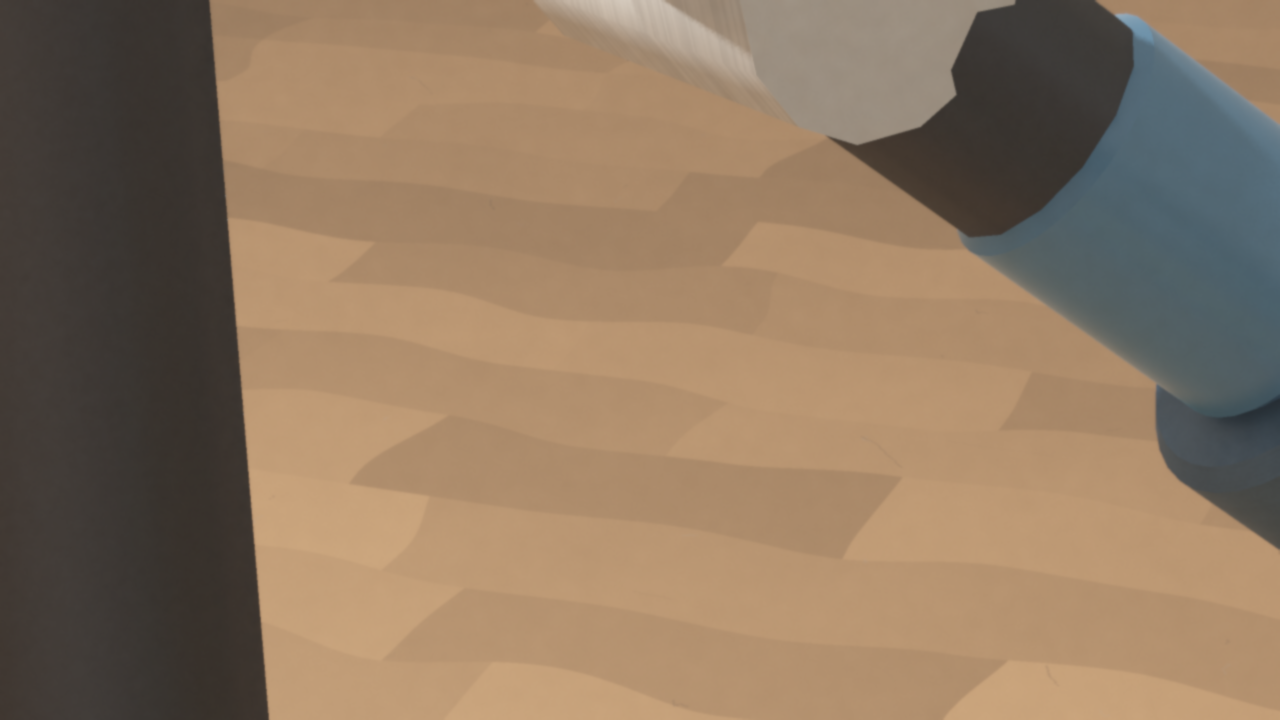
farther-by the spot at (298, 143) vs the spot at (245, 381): 24.3 cm
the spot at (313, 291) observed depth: 126.7 cm
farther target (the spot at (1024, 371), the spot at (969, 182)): the spot at (1024, 371)
